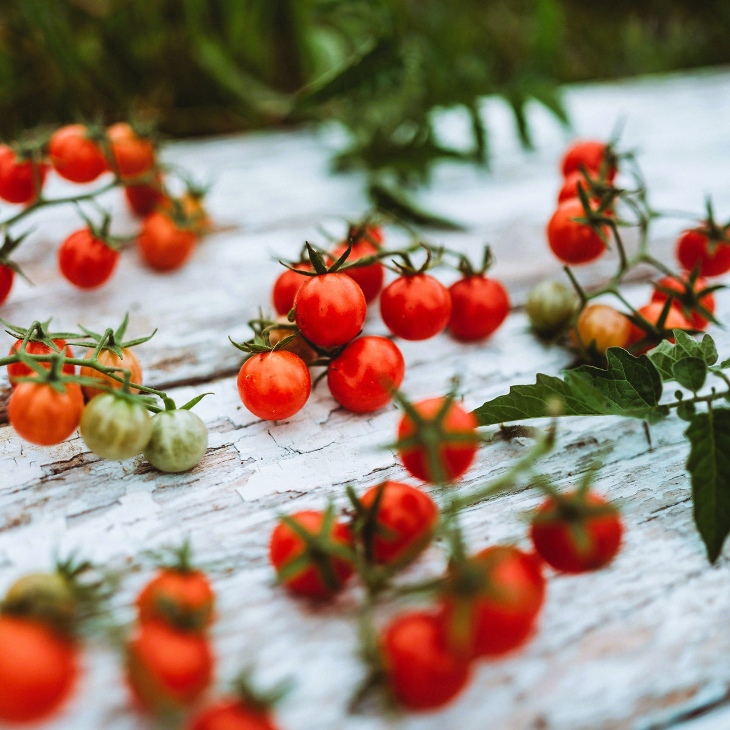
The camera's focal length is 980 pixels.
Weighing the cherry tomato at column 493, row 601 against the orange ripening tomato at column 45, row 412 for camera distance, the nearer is the cherry tomato.
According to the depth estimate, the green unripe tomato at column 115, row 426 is 296mm from the camera.
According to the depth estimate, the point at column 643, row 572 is 296mm from the camera.
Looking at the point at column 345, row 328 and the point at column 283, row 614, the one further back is the point at column 345, row 328.
